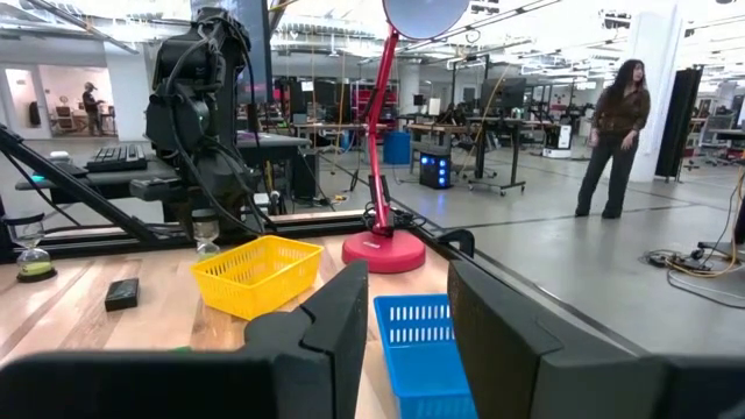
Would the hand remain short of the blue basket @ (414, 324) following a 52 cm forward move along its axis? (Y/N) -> N
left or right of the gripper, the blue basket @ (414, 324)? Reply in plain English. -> To line up with the blue basket @ (414, 324), the gripper must shift right.
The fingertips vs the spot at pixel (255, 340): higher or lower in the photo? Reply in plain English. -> In the photo, the fingertips appear higher than the spot at pixel (255, 340).
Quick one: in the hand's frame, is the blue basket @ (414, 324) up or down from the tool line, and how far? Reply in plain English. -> In the gripper frame, the vertical correction needed to align with the blue basket @ (414, 324) is 20.7 cm down.
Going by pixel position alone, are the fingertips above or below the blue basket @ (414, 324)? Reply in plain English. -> The fingertips appear above the blue basket @ (414, 324) in the picture.
